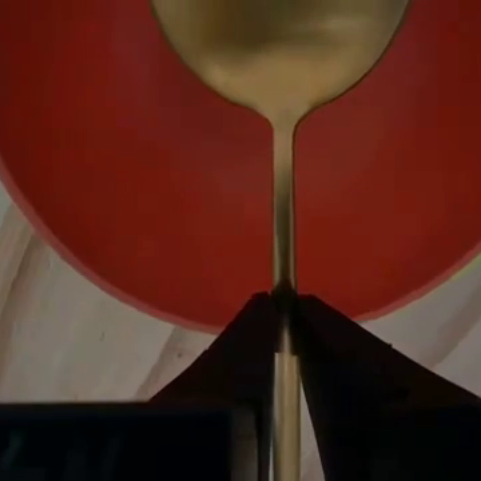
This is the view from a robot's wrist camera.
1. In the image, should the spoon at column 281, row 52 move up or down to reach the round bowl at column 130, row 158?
down
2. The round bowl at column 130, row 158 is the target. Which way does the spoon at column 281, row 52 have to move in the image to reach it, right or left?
left
